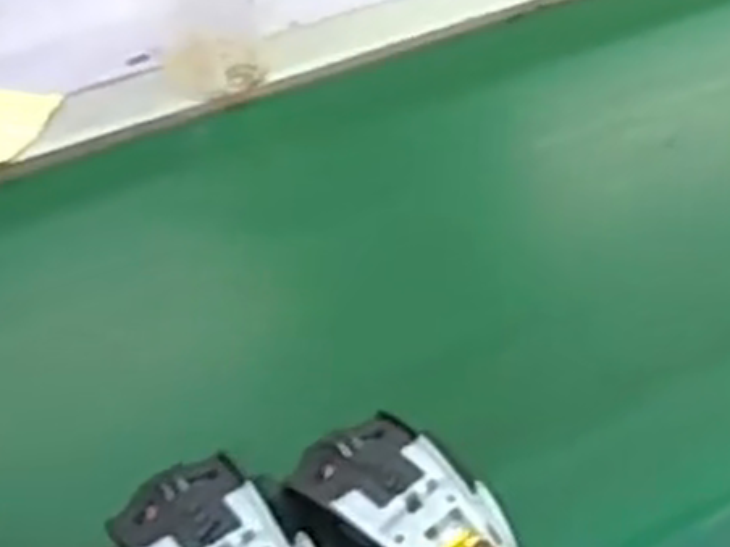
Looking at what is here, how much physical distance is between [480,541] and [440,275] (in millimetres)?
380

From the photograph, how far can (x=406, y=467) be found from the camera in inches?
22.17

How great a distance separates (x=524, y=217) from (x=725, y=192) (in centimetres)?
14.9

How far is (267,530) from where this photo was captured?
0.550 m

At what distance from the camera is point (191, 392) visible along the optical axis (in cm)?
87.5

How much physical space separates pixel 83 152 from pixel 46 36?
0.351 feet

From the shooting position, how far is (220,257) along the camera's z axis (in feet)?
2.876

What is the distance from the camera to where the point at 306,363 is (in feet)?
2.936

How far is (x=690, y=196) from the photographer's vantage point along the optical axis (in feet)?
2.876

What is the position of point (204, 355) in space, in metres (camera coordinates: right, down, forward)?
(-0.105, 0.054, 0.877)

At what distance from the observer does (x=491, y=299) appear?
0.903m

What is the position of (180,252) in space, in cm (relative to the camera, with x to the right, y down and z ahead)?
(-12.1, -1.6, 86.8)

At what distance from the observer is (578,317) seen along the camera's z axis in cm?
89.3

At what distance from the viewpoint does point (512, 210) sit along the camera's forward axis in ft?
2.968

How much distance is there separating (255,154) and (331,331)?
13.6 cm

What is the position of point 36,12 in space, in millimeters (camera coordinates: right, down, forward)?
(-213, -175, 858)
